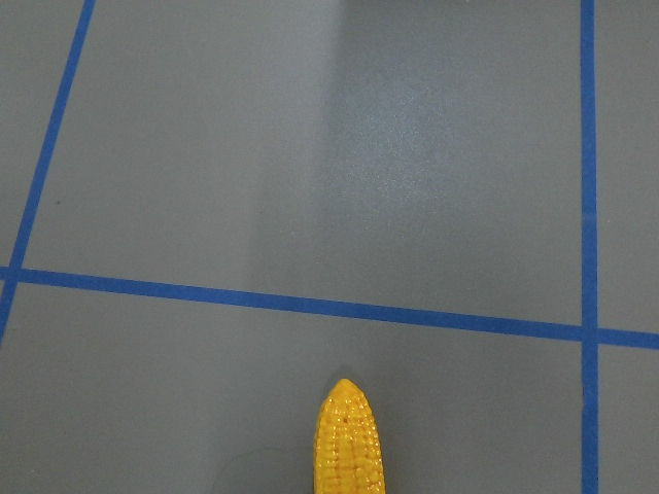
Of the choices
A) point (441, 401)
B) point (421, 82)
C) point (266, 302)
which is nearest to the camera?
point (441, 401)

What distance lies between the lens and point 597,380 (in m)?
0.300

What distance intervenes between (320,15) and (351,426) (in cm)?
30.2

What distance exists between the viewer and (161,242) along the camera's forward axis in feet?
1.119

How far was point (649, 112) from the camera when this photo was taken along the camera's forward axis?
0.335 m

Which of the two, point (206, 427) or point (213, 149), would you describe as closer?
point (206, 427)

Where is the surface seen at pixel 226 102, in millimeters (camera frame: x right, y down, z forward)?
(-79, -109, 362)

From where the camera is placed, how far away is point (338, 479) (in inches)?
10.35

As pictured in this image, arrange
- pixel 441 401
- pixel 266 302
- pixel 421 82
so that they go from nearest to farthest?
pixel 441 401 < pixel 266 302 < pixel 421 82

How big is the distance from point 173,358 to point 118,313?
0.052 metres

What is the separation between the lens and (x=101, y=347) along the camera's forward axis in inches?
12.90

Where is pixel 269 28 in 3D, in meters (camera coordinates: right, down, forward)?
(-0.048, -0.171, 0.374)

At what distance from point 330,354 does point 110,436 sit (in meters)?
0.155

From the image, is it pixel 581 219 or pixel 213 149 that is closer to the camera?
pixel 581 219

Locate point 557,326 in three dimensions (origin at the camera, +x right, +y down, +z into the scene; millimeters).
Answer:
(148, 53, 308)

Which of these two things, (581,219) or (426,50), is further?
(426,50)

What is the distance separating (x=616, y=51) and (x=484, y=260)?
0.616 feet

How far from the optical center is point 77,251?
0.345 m

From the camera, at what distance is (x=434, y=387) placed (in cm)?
30.6

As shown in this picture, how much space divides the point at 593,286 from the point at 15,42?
48.0cm

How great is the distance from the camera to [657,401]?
29.4cm

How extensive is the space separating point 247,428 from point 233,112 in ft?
0.743

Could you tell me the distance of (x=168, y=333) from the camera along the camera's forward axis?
0.326 metres
